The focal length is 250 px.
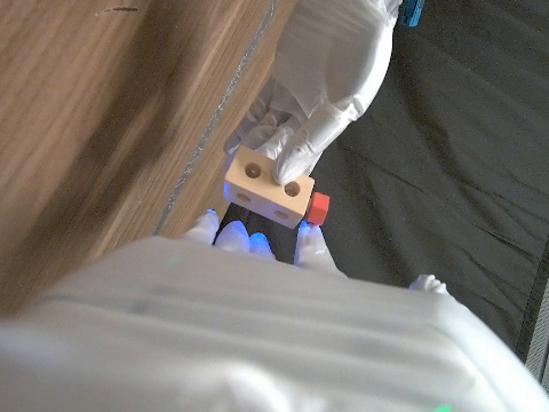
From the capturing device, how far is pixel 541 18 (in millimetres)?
713

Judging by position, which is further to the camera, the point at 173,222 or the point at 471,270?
the point at 471,270

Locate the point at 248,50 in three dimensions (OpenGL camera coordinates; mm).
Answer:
(-38, 225, -415)

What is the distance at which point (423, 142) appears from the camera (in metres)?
0.67

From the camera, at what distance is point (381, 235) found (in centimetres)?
62.9

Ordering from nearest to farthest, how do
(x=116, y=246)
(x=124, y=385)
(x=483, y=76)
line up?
1. (x=124, y=385)
2. (x=116, y=246)
3. (x=483, y=76)

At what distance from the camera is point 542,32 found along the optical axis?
70.5cm

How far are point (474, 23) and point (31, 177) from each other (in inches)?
41.28

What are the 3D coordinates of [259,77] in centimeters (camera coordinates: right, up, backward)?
(-2.6, 22.3, -49.2)

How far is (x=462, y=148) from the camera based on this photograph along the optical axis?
2.172ft

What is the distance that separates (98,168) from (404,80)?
2.502 feet

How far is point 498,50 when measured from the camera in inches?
27.67

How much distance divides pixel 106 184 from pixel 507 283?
853 mm

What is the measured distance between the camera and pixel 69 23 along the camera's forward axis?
0.18 metres

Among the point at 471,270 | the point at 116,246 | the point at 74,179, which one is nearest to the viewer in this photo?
the point at 74,179

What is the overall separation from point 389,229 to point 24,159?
64.7 centimetres

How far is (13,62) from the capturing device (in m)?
0.17

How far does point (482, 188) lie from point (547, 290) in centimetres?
28.9

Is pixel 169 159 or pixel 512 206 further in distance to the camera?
pixel 512 206

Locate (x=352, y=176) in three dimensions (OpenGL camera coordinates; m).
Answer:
(0.212, 0.071, -0.663)

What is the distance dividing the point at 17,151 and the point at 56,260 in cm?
10.4

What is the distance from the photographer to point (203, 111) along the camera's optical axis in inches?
14.40

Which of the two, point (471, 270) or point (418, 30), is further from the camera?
point (418, 30)
